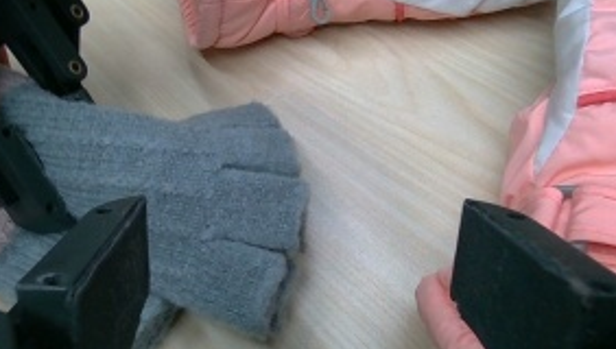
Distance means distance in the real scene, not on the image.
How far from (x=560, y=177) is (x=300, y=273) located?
87 millimetres

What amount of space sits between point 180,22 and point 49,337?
224 mm

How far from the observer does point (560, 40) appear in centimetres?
17.8

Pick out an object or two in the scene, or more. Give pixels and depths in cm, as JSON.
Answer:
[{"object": "grey glove", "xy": [197, 201], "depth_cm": 15.9}]

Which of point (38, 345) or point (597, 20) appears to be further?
point (597, 20)

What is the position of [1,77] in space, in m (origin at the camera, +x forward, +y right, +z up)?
(0.161, -0.111, 0.035)

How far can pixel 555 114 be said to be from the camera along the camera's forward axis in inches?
6.28

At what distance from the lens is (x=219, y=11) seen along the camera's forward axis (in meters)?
0.208

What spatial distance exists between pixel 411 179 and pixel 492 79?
0.068m

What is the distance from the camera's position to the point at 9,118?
157 millimetres

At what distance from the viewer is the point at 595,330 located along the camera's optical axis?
6.8cm

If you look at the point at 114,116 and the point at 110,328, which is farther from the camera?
the point at 114,116

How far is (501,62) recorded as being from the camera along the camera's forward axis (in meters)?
0.230

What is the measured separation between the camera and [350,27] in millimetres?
249

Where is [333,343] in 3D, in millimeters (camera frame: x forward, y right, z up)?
(155, 8, -55)

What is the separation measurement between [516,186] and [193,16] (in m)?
0.170

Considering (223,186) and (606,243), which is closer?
(606,243)

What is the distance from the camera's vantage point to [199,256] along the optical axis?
0.156 m
